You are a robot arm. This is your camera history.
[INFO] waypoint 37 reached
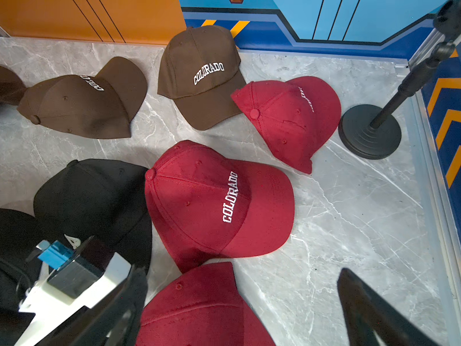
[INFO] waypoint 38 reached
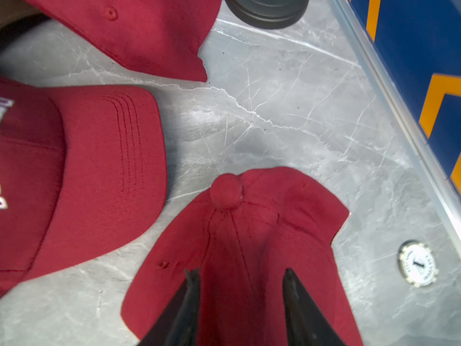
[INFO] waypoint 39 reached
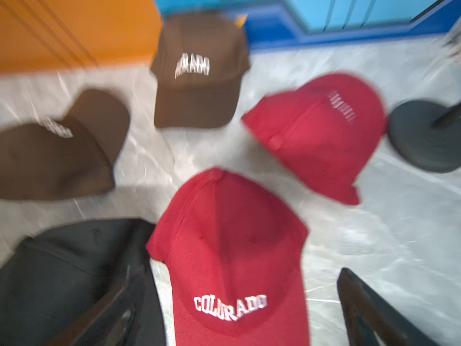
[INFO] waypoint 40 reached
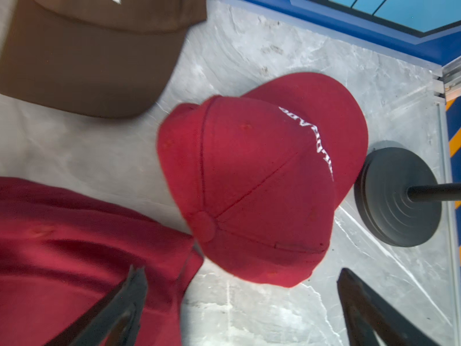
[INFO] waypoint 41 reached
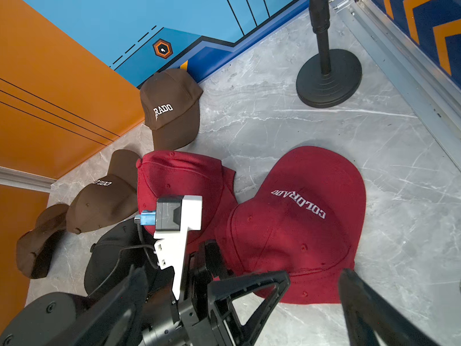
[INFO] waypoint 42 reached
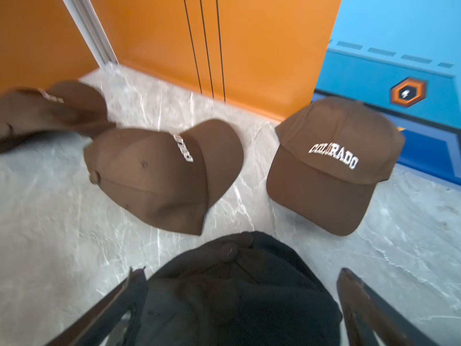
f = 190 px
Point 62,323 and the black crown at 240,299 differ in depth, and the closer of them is the black crown at 240,299.
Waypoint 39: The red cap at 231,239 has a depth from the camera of 196 mm.
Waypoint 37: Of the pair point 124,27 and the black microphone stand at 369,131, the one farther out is point 124,27.
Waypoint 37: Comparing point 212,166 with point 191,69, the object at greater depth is point 191,69.
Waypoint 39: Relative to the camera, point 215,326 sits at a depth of 201 mm.
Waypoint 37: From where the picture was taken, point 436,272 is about 287 mm away.
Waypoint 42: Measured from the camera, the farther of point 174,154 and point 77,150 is point 77,150.
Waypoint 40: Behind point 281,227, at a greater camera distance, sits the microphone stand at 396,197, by 100 mm.
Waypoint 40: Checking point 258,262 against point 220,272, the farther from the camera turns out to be point 220,272.
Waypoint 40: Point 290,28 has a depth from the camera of 257 mm.
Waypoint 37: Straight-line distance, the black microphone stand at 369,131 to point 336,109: 76 mm.
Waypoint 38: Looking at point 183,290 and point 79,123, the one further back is point 79,123.
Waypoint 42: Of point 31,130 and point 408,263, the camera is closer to point 408,263.
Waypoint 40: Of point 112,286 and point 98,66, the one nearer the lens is point 112,286.
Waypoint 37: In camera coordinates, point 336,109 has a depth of 390 mm.
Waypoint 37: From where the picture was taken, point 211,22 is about 480 mm away.
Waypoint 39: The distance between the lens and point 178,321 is 247 mm.
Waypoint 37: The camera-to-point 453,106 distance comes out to 373 mm.
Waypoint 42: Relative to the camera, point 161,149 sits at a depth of 265 mm.
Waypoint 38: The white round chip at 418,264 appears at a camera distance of 185 mm.
